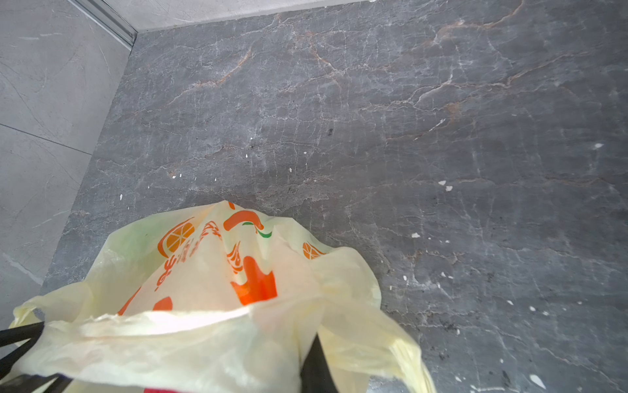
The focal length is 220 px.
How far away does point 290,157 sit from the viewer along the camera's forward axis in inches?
11.03

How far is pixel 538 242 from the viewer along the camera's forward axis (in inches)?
7.03

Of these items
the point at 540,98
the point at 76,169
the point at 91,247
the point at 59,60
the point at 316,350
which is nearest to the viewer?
the point at 316,350

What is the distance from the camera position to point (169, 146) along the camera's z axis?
37.3 cm

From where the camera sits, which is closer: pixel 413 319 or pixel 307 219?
pixel 413 319

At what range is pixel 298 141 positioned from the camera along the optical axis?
281 mm

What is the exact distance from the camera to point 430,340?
19.1 cm

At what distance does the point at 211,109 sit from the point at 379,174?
10.97 inches

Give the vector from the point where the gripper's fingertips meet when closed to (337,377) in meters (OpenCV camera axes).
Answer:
(0.021, 0.042, 0.026)

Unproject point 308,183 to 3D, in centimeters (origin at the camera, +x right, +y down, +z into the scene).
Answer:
(0.9, -1.4, 26.4)

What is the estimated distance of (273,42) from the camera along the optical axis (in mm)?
332

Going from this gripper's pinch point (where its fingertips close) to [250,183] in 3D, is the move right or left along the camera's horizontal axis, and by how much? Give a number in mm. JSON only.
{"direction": "left", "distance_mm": 66}

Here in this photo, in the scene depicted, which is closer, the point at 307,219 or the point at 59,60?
the point at 307,219

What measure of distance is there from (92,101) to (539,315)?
80.9cm

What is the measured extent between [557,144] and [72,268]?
698mm

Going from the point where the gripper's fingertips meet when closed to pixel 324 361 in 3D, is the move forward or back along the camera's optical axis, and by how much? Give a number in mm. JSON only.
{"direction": "back", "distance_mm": 28}

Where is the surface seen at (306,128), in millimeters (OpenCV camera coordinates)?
(8, -81, 280)

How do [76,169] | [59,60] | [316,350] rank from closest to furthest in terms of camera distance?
[316,350] < [59,60] < [76,169]

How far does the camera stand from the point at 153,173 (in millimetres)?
376

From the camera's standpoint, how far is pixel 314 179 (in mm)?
262

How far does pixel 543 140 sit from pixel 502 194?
0.177ft

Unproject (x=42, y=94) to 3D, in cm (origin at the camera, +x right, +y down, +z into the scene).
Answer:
(-52.2, -19.4, 44.4)

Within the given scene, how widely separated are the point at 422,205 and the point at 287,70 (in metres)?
0.243

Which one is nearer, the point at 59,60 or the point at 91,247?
the point at 91,247

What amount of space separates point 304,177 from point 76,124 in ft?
1.887

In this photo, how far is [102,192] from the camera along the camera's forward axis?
0.420 meters

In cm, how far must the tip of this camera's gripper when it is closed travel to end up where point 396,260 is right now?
15.2
